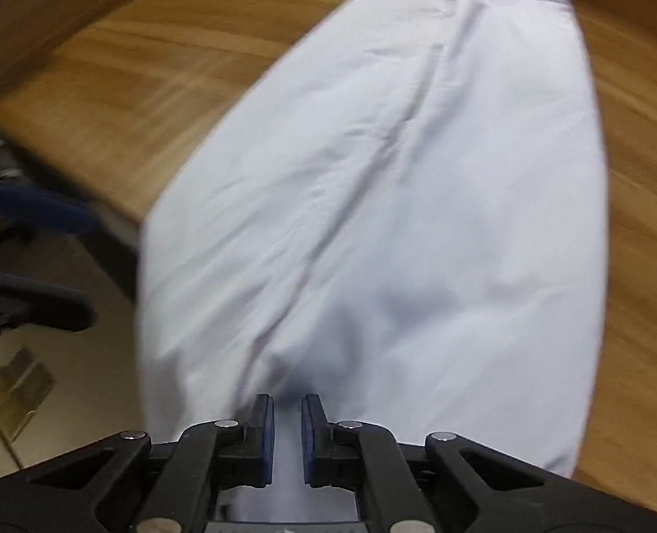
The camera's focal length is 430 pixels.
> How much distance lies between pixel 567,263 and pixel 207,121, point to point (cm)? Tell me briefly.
Straight line: 26.5 cm.
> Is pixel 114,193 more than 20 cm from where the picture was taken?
yes
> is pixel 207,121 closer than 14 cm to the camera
no
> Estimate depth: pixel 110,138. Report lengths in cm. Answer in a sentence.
Its depth is about 32.3 cm.
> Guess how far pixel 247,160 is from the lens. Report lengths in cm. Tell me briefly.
Depth: 25.6 cm.
